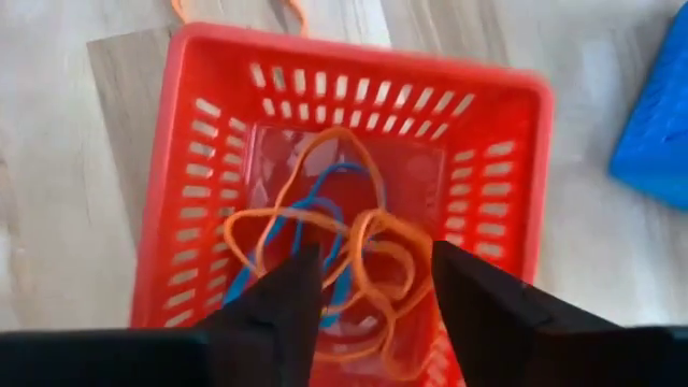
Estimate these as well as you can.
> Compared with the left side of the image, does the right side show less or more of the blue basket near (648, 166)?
more
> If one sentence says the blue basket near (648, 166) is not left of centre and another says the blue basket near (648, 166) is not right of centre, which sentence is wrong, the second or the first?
the second
